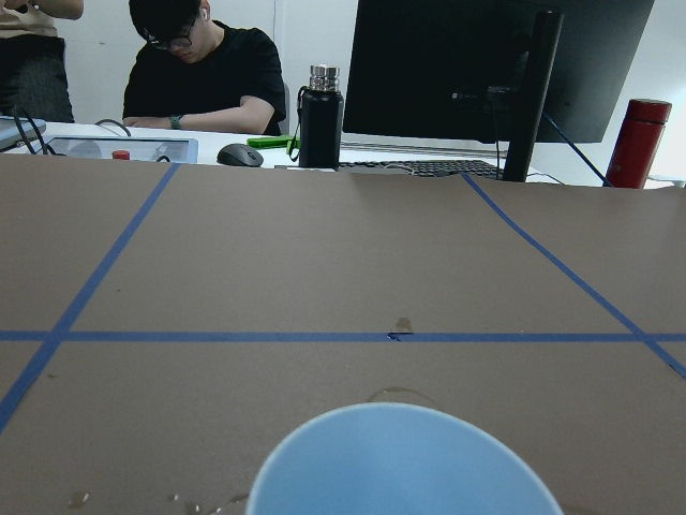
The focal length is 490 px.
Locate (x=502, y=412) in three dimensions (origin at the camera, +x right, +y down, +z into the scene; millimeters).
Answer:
(89, 88, 276)

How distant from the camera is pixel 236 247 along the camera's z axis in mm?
439

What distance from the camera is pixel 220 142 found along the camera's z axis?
1.21m

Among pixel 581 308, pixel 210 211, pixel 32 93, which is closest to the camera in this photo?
pixel 581 308

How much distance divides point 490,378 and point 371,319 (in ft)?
0.30

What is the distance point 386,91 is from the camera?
757mm

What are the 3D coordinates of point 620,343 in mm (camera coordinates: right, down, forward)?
(198, 63, 353)

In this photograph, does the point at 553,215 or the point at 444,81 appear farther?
the point at 444,81

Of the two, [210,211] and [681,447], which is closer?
[681,447]

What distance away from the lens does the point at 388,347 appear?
322mm

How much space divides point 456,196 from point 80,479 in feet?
1.72

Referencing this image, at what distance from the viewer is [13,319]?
0.31 meters

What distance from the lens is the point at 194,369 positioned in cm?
28.5

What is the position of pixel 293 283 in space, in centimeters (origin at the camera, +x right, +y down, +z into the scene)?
(-3.9, 2.2, 38.9)

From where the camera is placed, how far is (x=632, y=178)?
82.5 cm

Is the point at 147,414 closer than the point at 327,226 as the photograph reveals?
Yes

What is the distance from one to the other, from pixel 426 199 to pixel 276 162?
0.54 meters

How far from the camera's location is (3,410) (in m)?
0.24

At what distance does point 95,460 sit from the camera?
222 mm

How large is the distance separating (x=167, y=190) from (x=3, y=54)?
48.04 inches

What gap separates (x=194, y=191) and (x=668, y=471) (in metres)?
0.50

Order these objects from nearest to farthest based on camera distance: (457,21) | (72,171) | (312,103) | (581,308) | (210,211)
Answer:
1. (581,308)
2. (210,211)
3. (72,171)
4. (457,21)
5. (312,103)

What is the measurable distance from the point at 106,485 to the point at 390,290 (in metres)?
0.24
